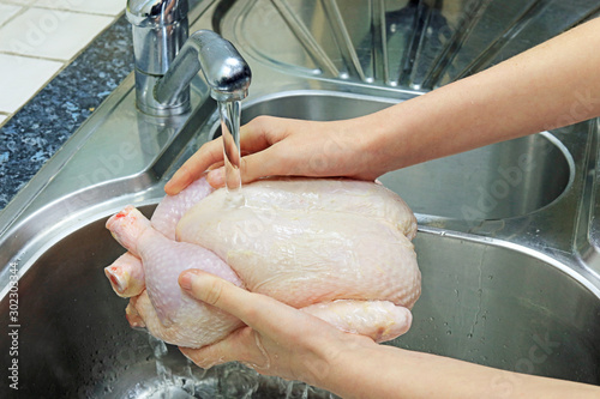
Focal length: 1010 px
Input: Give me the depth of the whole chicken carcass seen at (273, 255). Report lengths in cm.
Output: About 87.0 cm
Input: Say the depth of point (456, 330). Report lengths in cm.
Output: About 102.3 cm
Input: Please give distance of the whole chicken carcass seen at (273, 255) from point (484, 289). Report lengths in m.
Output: About 0.242 m
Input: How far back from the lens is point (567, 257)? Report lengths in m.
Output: About 0.949 m
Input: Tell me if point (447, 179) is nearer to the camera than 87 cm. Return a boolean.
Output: False
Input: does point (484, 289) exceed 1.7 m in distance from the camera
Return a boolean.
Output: False
